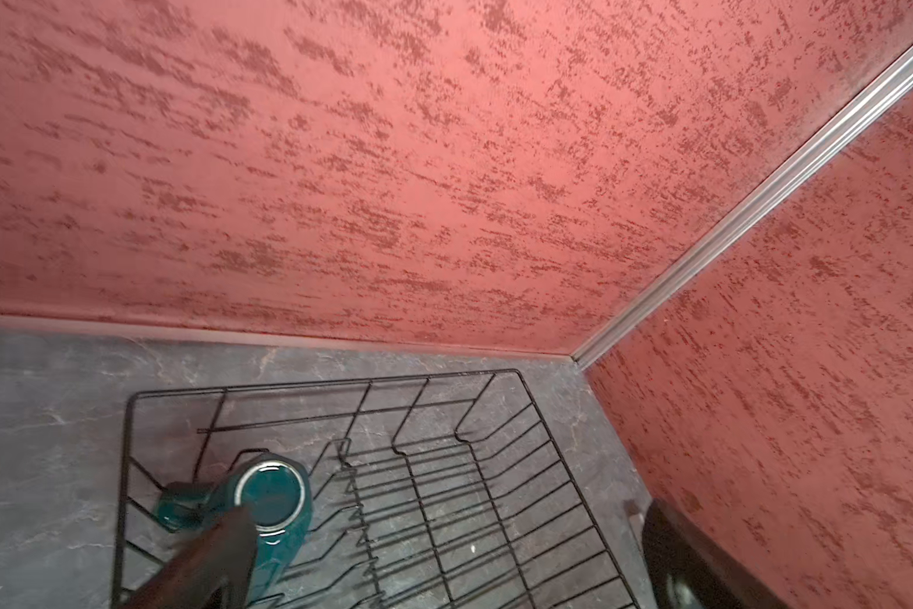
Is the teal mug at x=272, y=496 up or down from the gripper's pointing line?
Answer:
down
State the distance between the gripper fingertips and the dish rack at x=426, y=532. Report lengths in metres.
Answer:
0.436
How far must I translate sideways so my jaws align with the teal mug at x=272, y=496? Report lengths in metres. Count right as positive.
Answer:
-0.127
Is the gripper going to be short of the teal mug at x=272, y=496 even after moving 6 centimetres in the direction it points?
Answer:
Yes.
